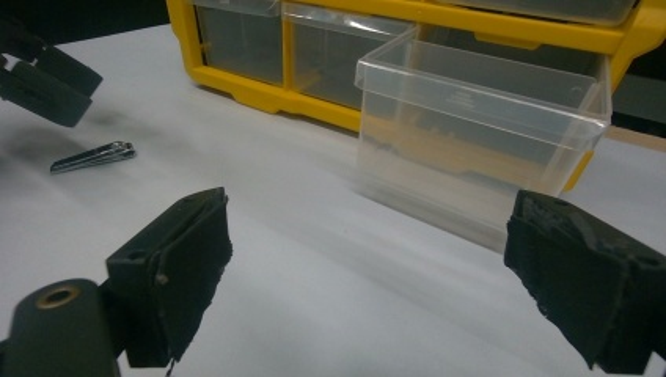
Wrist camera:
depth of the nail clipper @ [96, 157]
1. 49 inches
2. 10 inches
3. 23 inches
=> 2
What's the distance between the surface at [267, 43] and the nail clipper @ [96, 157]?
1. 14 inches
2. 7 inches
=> 2
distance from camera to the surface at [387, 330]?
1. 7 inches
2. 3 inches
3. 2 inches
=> 1
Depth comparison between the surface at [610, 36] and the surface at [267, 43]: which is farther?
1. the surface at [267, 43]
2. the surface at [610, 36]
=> 1
